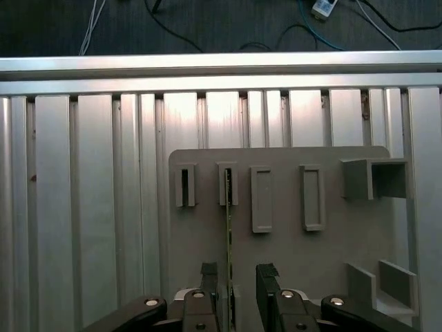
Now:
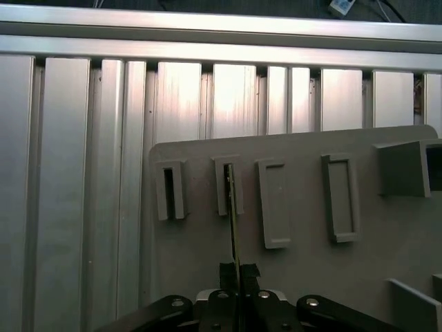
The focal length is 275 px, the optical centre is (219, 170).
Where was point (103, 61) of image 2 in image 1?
[122, 95]
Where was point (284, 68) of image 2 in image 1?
[260, 92]
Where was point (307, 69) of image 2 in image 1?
[278, 91]
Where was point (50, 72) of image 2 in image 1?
[82, 106]
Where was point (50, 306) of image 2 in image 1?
[94, 283]
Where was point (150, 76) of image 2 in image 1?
[157, 104]
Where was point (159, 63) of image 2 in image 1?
[165, 94]
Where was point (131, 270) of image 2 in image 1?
[153, 252]
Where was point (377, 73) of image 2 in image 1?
[332, 91]
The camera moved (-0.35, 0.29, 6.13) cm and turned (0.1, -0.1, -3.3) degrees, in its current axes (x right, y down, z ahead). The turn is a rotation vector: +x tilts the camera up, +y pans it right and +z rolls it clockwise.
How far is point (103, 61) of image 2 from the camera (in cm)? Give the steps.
In image 1: (122, 95)
Lens distortion: small
With the camera's turn undone = (122, 95) rotated by (-0.1, 0.1, 3.3) degrees = (127, 90)
Disparity in y = 90 - 61 = 29 px
Pixels from centre = 90 - 170 = -80 px
Depth = (focal length * move down - pixels from centre * move ahead) / disparity = (275 * 0.29 - (-80) * 6.13) / 29 = (79.75 - (-490.4)) / 29 = 570.15 / 29 = 19.7 cm
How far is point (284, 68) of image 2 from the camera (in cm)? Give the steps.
In image 1: (260, 92)
Lens distortion: small
With the camera's turn undone = (260, 92) rotated by (-0.1, 0.1, 3.3) degrees = (265, 95)
Disparity in y = 95 - 68 = 27 px
Pixels from centre = 95 - 170 = -75 px
Depth = (focal length * move down - pixels from centre * move ahead) / disparity = (275 * 0.29 - (-75) * 6.13) / 27 = (79.75 - (-459.75)) / 27 = 539.5 / 27 = 20.0 cm
